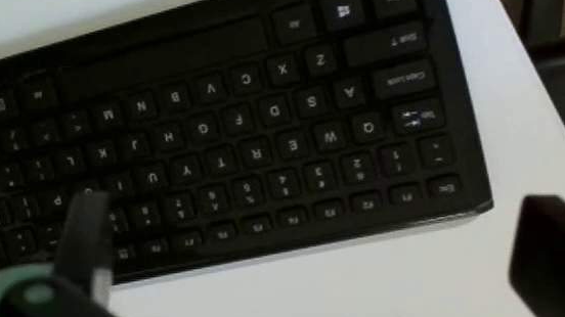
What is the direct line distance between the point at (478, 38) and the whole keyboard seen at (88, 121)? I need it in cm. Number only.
20.1
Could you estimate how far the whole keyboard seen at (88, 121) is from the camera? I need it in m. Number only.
0.390
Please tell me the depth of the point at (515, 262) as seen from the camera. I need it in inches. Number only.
6.7
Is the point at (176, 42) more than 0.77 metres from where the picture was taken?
No
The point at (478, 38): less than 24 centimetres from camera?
No
